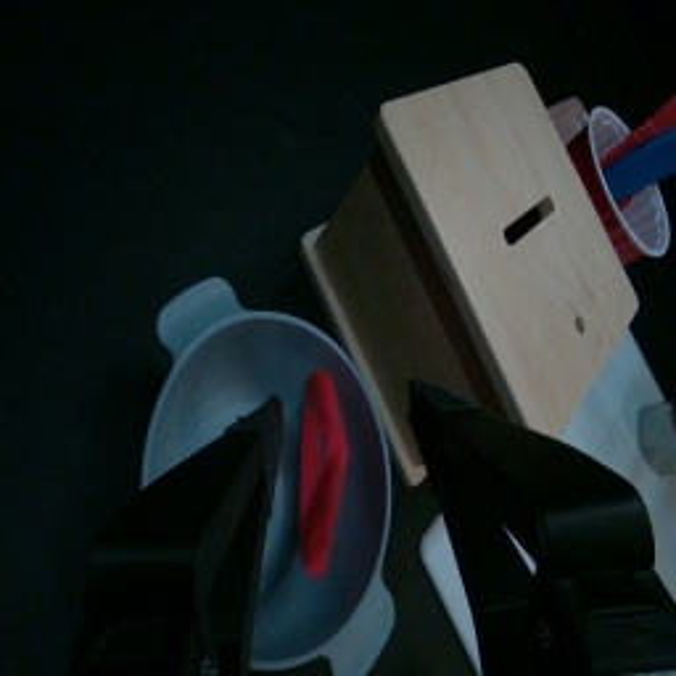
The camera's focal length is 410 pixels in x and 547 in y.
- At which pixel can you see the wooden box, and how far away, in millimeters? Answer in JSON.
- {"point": [503, 225], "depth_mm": 238}
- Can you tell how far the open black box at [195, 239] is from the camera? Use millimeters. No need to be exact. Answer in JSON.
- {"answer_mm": null}
